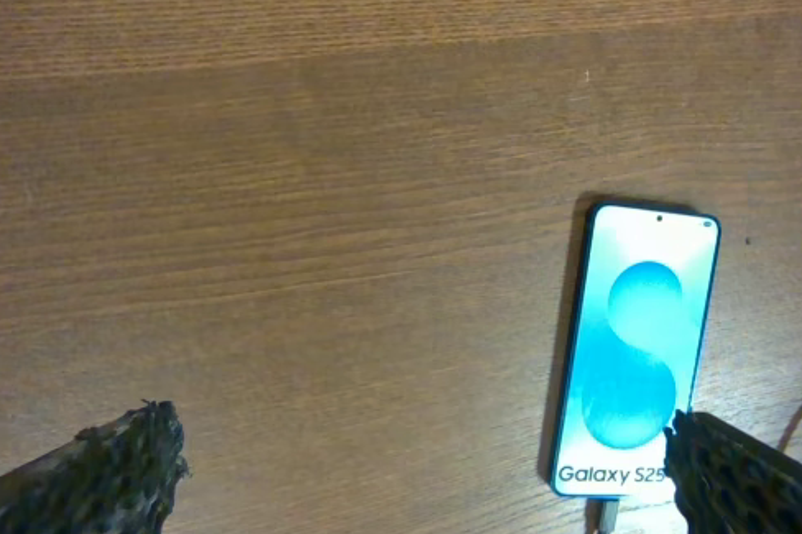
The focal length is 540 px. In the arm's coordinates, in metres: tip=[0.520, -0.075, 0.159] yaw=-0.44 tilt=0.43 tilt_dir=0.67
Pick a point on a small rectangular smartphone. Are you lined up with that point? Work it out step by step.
Small rectangular smartphone: pixel (649, 253)
Spot straight below the gripper: (361, 292)
Error right in the picture ≈ 0.149 m
Error up in the picture ≈ 0.019 m
Picture right, in the arm's axes = (cos(yaw), sin(yaw)) = (cos(-0.44), sin(-0.44)) = (0.905, -0.426)
Picture up, in the arm's axes = (-sin(yaw), cos(yaw)) = (0.426, 0.905)
Move = error right · picture right + error up · picture up = 0.149 · (0.905, -0.426) + 0.019 · (0.426, 0.905) = (0.143, -0.046) m
Target = tip + move = (0.520, -0.075) + (0.143, -0.046) = (0.663, -0.121) m
Length of the move = √(0.143² + (-0.046)²) = 0.150 m
Lined up (within 0.02 m)? 0.150 ≥ 0.02, so no
